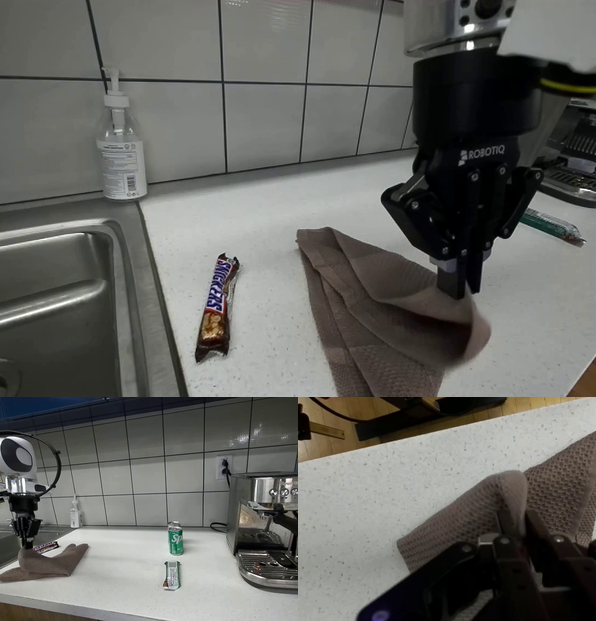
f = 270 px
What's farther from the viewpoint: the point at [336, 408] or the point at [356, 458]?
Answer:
The point at [336, 408]
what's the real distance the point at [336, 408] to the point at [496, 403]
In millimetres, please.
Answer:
696 millimeters
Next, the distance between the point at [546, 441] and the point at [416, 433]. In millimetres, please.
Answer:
950 millimeters
